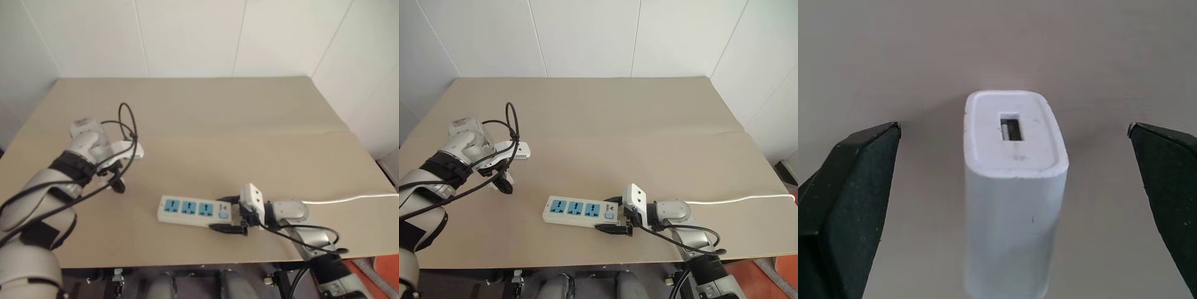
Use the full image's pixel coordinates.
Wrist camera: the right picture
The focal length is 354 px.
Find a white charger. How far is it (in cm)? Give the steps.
Location: (1015, 193)
Opposite edges: (965, 199), (1062, 199)
Apparent size = 1062 − 965 = 97 px
Physical size ≈ 2.3 cm
Distance from the camera = focal length × physical size / apparent size = 354 × 2.3 / 97 = 8.4 cm
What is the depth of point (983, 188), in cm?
7.9
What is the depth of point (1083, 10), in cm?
9.5
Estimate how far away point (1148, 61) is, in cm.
10.2
